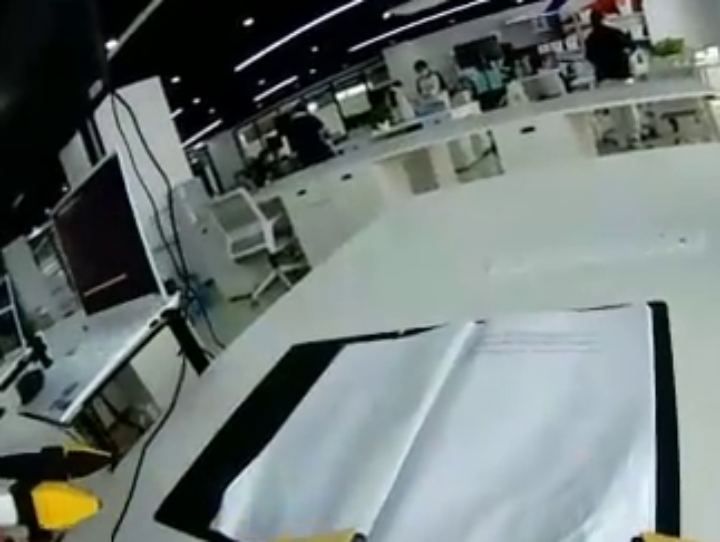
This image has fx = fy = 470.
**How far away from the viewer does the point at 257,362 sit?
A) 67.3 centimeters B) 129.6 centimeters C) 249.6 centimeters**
A

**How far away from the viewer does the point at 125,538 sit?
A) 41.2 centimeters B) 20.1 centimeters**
A

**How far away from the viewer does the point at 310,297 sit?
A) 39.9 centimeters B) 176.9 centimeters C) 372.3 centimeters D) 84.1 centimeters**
D

